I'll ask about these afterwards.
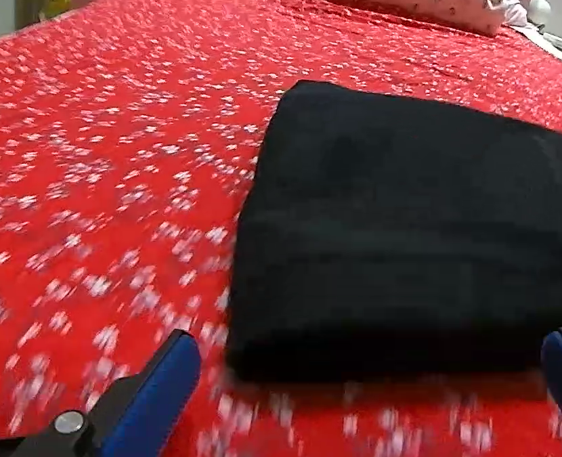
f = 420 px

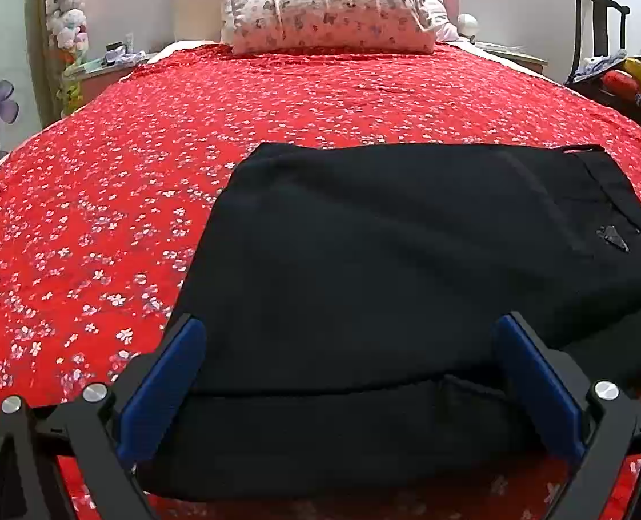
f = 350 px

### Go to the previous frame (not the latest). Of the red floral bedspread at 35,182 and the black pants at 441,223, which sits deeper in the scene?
red floral bedspread

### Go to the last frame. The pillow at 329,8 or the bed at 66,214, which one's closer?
bed

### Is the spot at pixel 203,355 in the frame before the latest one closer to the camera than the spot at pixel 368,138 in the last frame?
yes

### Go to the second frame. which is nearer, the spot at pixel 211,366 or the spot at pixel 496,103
spot at pixel 211,366

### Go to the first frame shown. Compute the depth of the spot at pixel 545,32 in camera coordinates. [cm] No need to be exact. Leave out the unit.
152

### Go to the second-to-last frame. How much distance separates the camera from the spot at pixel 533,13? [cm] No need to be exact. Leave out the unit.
147

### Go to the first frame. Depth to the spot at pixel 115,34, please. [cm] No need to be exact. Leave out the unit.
56

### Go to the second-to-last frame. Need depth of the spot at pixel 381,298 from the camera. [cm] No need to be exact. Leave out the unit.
14

